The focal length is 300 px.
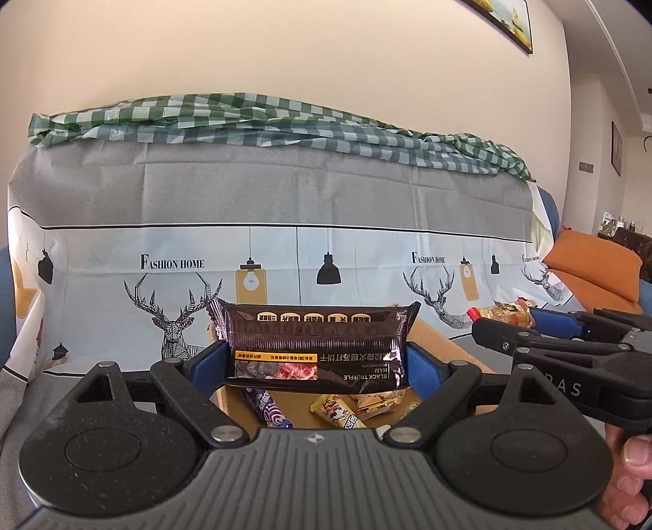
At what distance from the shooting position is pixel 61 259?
42.6cm

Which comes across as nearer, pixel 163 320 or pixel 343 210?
pixel 163 320

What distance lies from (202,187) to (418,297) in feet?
1.834

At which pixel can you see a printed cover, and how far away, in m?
(285, 204), 0.610 m

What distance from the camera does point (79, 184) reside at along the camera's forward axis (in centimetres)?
42.5

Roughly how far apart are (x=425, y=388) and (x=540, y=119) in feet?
5.862

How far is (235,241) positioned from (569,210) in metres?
2.127

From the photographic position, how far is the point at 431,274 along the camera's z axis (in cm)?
75.6

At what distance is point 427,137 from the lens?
2.572ft

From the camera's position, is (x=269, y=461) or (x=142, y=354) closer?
(x=269, y=461)

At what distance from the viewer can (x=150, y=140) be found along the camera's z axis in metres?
0.477

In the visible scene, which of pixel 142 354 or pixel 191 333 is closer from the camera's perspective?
pixel 142 354

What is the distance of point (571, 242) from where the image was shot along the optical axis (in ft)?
3.258

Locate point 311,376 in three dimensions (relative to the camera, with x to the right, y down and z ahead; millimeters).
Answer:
(-3, 47, 134)

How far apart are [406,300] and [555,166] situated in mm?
1501

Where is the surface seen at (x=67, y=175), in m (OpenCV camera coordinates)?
(-0.482, -0.188, 0.407)

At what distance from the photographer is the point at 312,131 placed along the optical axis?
611mm

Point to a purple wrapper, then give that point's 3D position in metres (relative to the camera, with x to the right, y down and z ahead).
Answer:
[267, 410], at (-0.058, 0.155, 0.317)

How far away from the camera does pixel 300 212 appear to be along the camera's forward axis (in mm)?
623
